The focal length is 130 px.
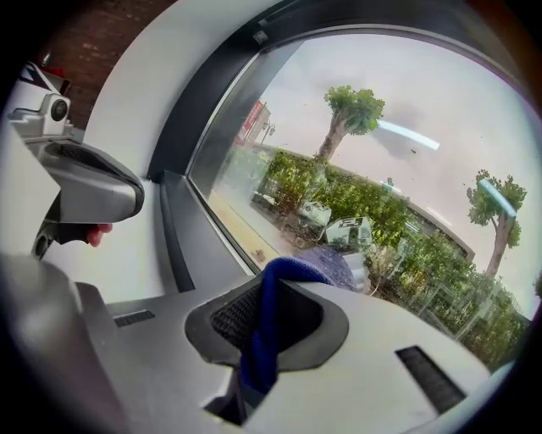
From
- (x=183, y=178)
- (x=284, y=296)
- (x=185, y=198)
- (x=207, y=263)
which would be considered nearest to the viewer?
(x=284, y=296)

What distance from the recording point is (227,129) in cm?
31.9

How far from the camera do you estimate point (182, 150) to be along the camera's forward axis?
0.348 meters

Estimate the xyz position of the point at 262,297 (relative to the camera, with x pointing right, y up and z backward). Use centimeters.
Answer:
(-0.8, -6.9, -9.6)

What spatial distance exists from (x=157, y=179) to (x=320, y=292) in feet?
1.698

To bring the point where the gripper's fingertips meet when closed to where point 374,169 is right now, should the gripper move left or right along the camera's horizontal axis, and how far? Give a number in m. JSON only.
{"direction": "right", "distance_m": 0.120}

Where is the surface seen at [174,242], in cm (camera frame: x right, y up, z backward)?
(-13.7, -3.9, -15.3)

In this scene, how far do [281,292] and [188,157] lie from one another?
1.584 feet

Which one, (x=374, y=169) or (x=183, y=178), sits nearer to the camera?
(x=374, y=169)

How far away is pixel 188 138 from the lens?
340 mm

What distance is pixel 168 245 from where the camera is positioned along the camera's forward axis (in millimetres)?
169

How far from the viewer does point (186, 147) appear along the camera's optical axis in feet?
1.156

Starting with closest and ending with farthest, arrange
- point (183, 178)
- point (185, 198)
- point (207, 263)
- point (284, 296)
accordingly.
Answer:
point (284, 296)
point (207, 263)
point (185, 198)
point (183, 178)

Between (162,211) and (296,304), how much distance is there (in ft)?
1.021

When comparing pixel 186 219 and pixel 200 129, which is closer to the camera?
pixel 186 219

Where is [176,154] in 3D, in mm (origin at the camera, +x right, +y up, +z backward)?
(-315, 197, -341)

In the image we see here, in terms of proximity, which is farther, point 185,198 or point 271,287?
point 185,198

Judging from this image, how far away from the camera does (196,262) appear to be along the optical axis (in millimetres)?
140

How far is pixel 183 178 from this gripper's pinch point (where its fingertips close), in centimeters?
42.8

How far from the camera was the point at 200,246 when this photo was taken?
16.8 centimetres

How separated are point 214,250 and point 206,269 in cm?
4.2

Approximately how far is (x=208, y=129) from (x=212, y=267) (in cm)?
44.4

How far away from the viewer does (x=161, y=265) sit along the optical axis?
0.465 ft

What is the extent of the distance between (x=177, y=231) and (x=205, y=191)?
0.602ft

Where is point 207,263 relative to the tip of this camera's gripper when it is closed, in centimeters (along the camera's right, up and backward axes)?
(-7.7, -1.0, -4.4)

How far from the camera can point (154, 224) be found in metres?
0.197
